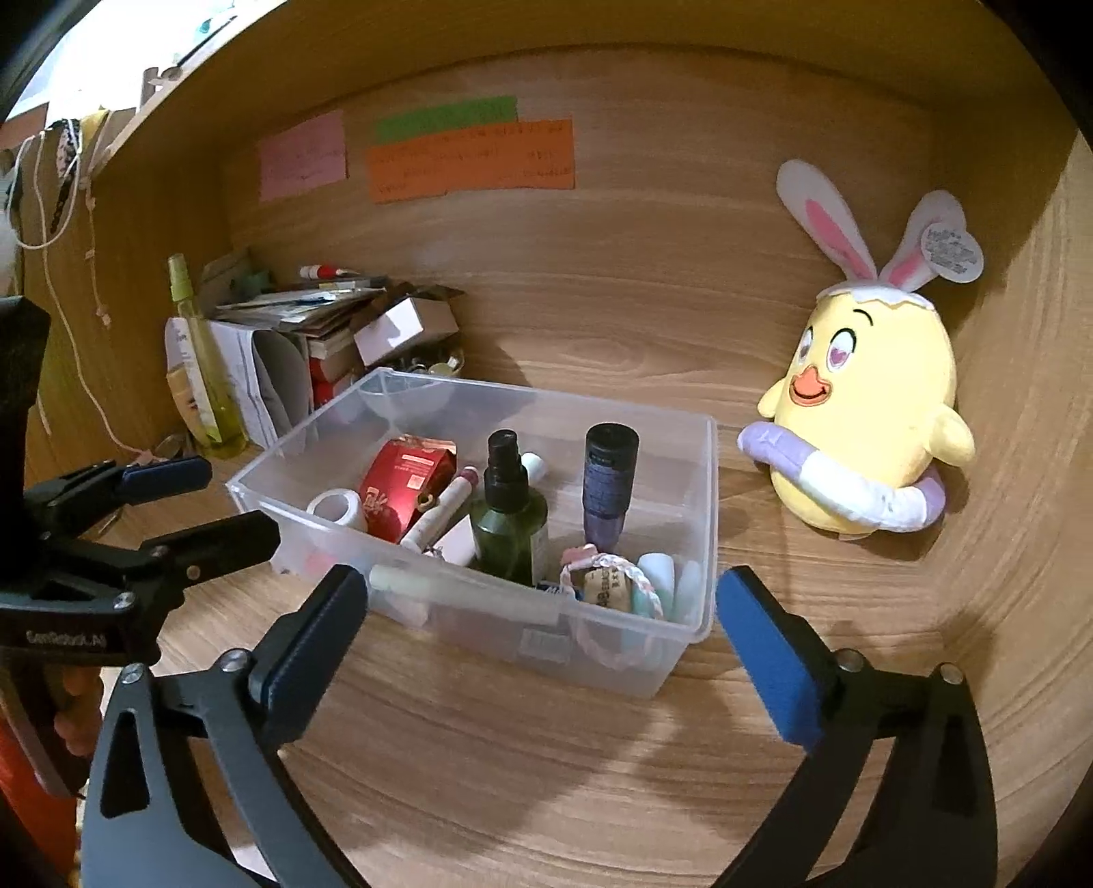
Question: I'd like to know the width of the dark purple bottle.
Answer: approx. 1.0 inches

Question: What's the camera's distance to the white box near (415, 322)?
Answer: approx. 13.2 inches

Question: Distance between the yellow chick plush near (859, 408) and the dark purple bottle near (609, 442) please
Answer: approx. 6.1 inches

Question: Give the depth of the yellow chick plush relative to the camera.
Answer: approx. 7.6 inches

